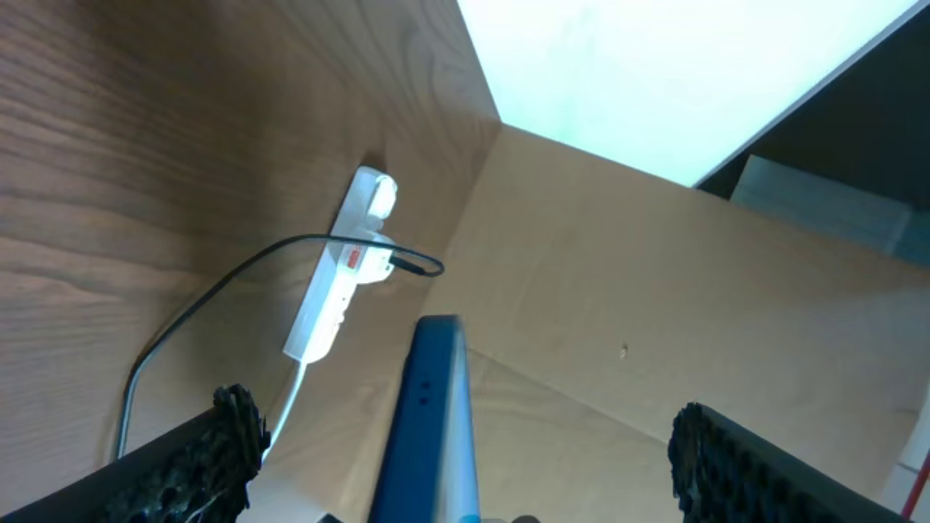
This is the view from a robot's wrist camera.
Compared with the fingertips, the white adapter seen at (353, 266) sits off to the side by 0.11 metres left.
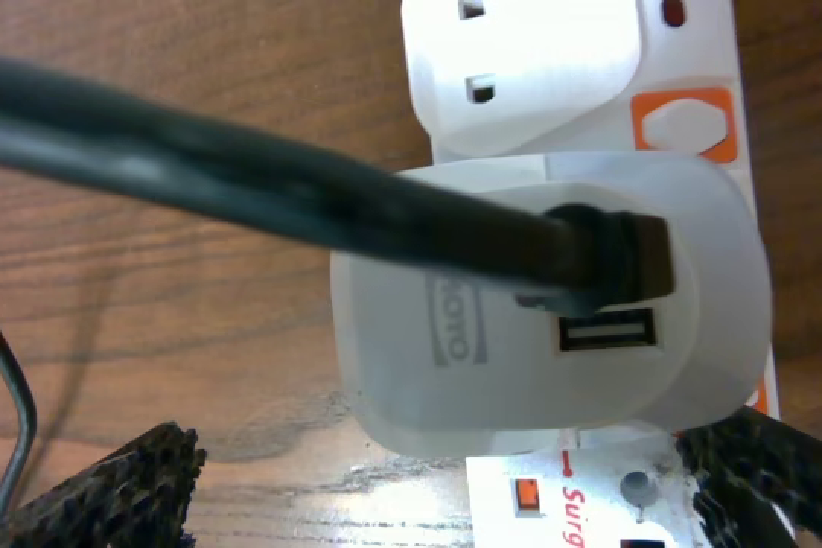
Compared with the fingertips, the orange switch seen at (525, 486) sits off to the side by 0.02 metres right.
